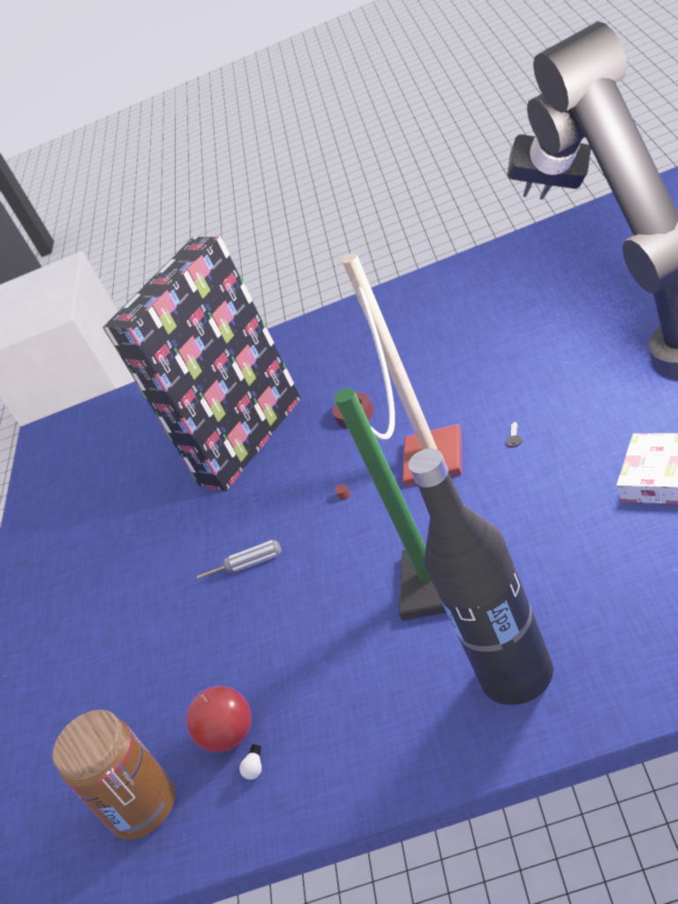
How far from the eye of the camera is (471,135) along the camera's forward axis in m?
3.739

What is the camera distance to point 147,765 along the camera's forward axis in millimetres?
1115

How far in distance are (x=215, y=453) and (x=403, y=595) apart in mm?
390

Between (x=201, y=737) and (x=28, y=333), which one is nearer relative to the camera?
(x=201, y=737)

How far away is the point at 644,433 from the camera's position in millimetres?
1268

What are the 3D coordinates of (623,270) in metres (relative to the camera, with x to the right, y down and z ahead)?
(0.405, -0.258, 1.571)

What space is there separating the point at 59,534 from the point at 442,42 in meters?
3.474

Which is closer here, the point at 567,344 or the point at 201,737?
the point at 201,737

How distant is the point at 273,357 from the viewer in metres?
1.568

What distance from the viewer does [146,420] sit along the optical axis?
173.8cm

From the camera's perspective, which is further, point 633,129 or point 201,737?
point 633,129

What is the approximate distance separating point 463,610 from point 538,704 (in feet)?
0.495

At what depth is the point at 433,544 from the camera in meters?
0.983

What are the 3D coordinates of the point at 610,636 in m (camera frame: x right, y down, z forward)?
(0.273, 0.185, 1.111)

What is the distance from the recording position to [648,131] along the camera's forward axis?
10.907 ft

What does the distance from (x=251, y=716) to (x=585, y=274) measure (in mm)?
818

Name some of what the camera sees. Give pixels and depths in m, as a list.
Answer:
- jar (114, 774): 1.075 m
- key (514, 438): 1.384 m

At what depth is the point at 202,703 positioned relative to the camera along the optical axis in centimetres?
115.7
